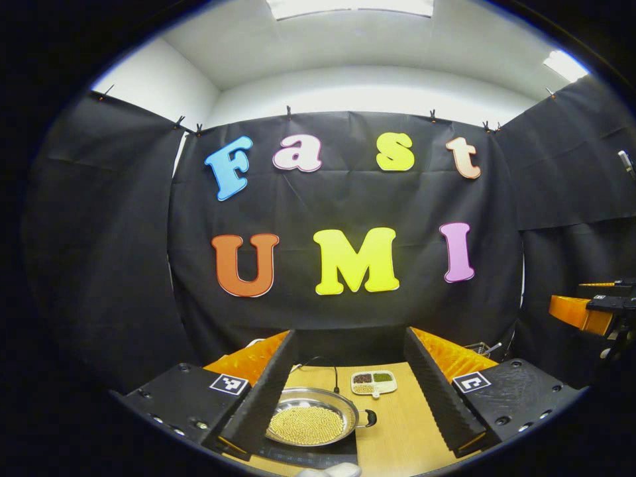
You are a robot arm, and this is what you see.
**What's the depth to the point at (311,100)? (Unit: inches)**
38

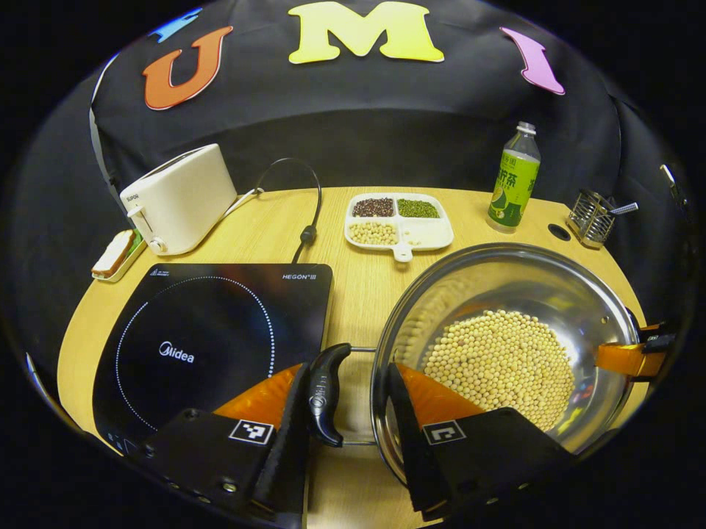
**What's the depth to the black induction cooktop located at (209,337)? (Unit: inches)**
7

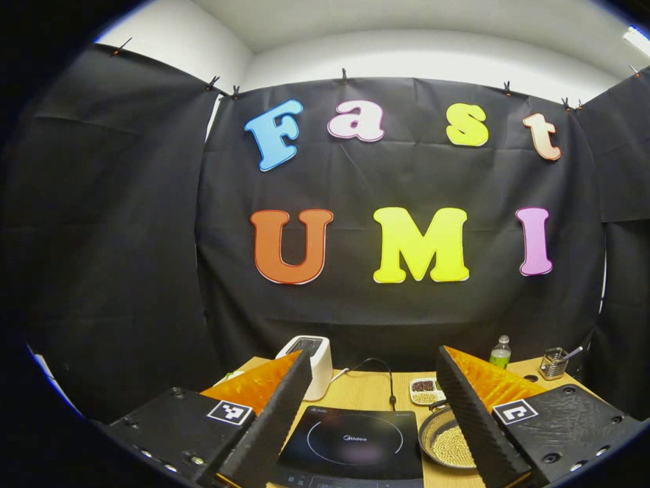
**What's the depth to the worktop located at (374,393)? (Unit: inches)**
24

